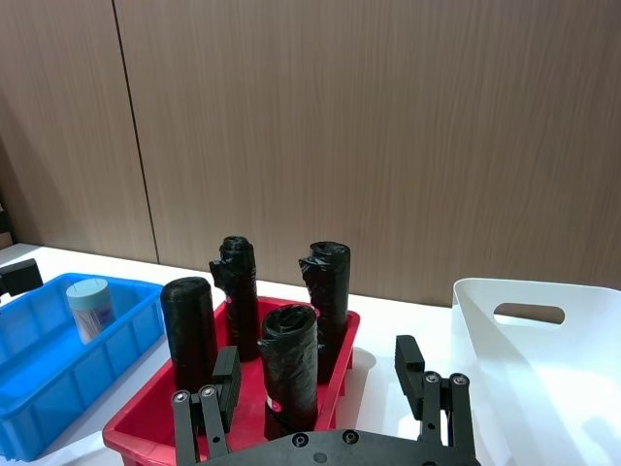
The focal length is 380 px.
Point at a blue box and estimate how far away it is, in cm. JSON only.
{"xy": [54, 374], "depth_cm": 37.5}
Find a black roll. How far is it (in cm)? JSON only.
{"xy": [287, 345], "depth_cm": 28.0}
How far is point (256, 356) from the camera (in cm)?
49.2
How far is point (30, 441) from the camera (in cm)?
35.6
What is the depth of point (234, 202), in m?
0.665
